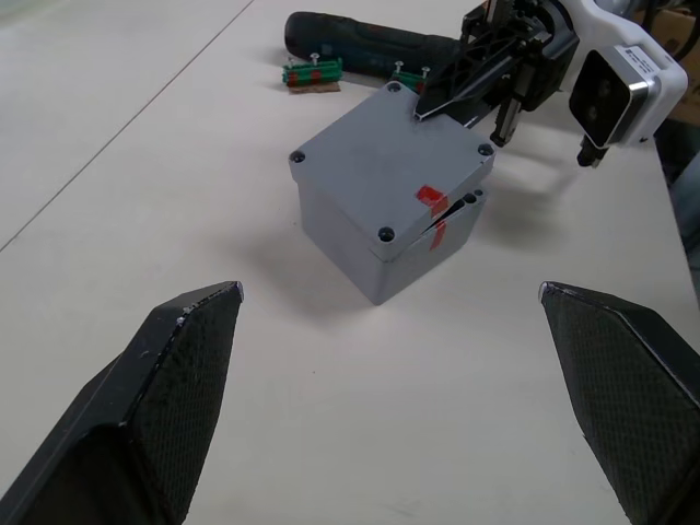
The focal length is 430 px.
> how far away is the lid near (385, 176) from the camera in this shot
0.207 meters
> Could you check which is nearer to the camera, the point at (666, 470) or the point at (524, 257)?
the point at (666, 470)
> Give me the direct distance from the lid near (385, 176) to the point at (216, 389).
0.147 meters
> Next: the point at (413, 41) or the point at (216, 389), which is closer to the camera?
the point at (216, 389)
